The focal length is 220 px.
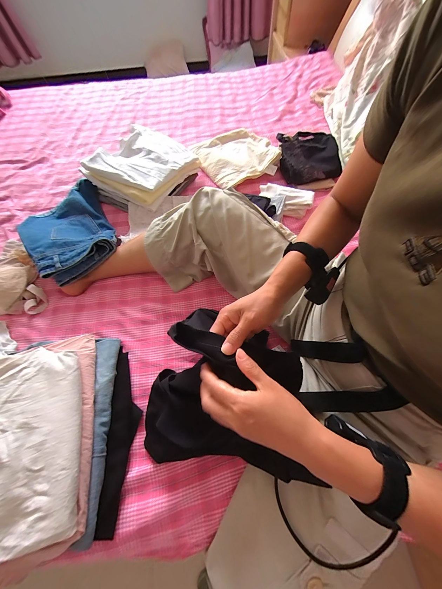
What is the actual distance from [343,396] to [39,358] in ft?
1.755

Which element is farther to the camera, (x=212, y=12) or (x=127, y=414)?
(x=212, y=12)

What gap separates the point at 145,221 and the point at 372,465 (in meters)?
0.708

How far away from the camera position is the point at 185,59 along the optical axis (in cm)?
190.8

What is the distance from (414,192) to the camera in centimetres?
17.6

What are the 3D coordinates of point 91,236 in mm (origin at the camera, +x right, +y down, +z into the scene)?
(-377, -168, 634)

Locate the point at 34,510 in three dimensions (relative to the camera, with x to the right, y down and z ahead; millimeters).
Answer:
(-259, 300, 302)

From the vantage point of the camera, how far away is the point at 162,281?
597 mm

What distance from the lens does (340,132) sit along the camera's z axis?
798mm

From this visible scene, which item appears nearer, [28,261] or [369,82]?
[28,261]

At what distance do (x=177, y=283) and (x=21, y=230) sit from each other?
1.442 ft

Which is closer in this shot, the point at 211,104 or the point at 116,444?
the point at 116,444

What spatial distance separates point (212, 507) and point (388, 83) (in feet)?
2.040

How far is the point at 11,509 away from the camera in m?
0.300

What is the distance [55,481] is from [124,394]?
6.32 inches

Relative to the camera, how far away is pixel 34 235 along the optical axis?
22.90 inches

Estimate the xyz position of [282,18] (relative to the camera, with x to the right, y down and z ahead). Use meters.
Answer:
(0.358, -1.608, 1.264)

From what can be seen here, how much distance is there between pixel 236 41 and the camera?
1874 millimetres

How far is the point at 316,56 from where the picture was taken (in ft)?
3.562

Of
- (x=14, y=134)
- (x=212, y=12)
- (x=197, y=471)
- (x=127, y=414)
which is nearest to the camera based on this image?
(x=197, y=471)

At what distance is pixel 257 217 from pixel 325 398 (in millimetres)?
376

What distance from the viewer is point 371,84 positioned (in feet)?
2.409

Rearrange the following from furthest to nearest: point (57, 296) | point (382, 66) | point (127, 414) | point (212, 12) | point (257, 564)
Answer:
point (212, 12) > point (382, 66) > point (57, 296) > point (127, 414) > point (257, 564)
